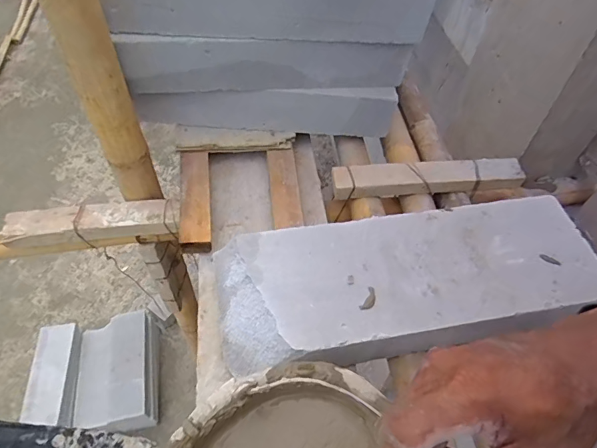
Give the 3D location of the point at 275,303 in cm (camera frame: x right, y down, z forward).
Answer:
(-3.2, 11.0, 57.0)

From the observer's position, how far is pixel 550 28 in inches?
29.92

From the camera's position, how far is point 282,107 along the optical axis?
833 millimetres

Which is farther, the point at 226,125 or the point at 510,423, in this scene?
the point at 226,125

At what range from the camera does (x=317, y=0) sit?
2.244 feet

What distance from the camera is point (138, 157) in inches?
29.78

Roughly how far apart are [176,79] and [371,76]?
370 mm

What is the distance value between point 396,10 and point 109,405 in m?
2.527

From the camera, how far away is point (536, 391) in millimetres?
199

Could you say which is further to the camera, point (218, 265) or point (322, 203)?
point (322, 203)

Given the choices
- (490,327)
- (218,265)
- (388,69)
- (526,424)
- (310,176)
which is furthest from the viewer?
(310,176)

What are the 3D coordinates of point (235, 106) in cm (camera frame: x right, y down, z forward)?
(-12.6, -23.6, 82.1)

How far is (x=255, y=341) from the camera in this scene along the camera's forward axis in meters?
0.575

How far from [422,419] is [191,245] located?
563mm

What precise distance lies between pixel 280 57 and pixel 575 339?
2.199 ft

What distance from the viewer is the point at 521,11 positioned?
839 mm

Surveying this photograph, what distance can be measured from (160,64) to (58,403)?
2.332m

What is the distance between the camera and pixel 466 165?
83.1cm

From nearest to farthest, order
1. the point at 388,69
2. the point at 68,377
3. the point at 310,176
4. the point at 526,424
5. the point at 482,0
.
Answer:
the point at 526,424 → the point at 388,69 → the point at 310,176 → the point at 482,0 → the point at 68,377

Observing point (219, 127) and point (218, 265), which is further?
point (219, 127)

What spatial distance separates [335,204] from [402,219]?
22.7 cm

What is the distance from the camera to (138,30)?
0.670 m

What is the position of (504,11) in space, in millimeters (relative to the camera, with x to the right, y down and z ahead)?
(442, -456, 880)
